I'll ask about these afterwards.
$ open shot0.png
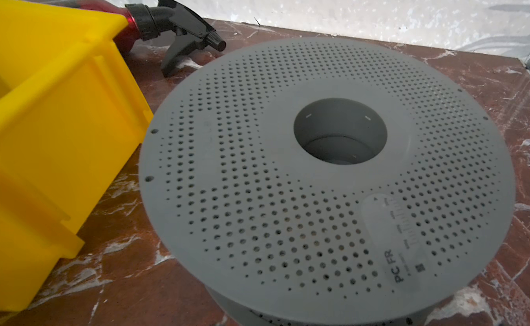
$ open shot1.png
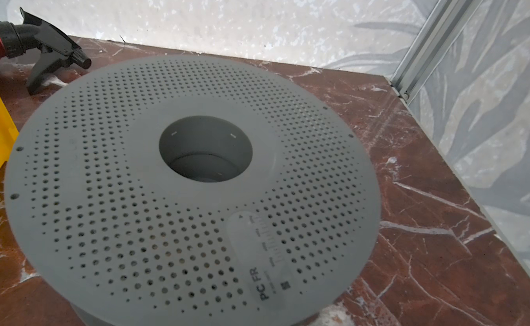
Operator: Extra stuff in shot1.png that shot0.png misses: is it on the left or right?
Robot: right
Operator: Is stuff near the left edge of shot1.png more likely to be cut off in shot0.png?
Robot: no
